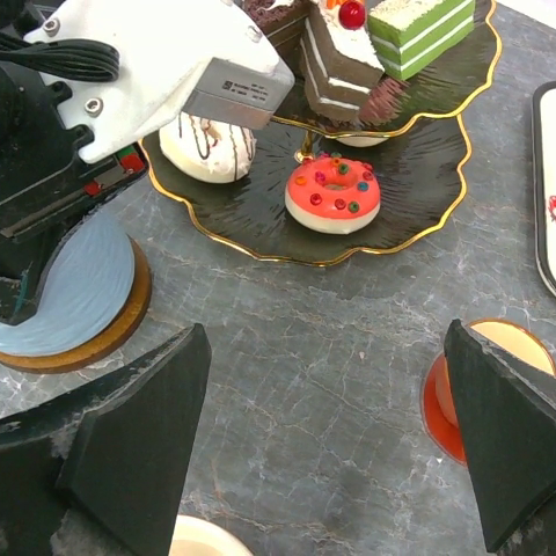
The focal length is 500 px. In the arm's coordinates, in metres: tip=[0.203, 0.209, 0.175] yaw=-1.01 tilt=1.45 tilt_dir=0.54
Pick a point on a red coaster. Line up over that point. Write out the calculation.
Red coaster: pixel (441, 431)
Going straight down, the gripper lands at: (293, 461)
Offset right in the picture ≈ 0.089 m
Offset up in the picture ≈ 0.020 m
Picture right, in the arm's axes = (cos(yaw), sin(yaw)) = (cos(-1.01), sin(-1.01)) = (0.532, -0.847)
Picture up, in the arm's axes = (-sin(yaw), cos(yaw)) = (0.847, 0.532)
Move = offset right × picture right + offset up × picture up = 0.089 × (0.532, -0.847) + 0.020 × (0.847, 0.532) = (0.064, -0.065) m
New position = tip + move = (0.203, 0.209) + (0.064, -0.065) = (0.267, 0.144) m
Distance to move = √(0.064² + (-0.065)²) = 0.091 m
Lined up before moving (within 0.02 m)? 0.091 ≥ 0.02, so no
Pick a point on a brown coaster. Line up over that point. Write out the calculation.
Brown coaster: pixel (59, 364)
Going straight down, the gripper lands at: (293, 461)
Offset right in the picture ≈ -0.138 m
Offset up in the picture ≈ 0.047 m
Picture right, in the arm's axes = (cos(yaw), sin(yaw)) = (cos(-1.01), sin(-1.01)) = (0.532, -0.847)
Picture up, in the arm's axes = (-sin(yaw), cos(yaw)) = (0.847, 0.532)
Move = offset right × picture right + offset up × picture up = -0.138 × (0.532, -0.847) + 0.047 × (0.847, 0.532) = (-0.034, 0.142) m
New position = tip + move = (0.203, 0.209) + (-0.034, 0.142) = (0.169, 0.351) m
Distance to move = √((-0.034)² + 0.142²) = 0.146 m
Lined up before moving (within 0.02 m)? 0.146 ≥ 0.02, so no
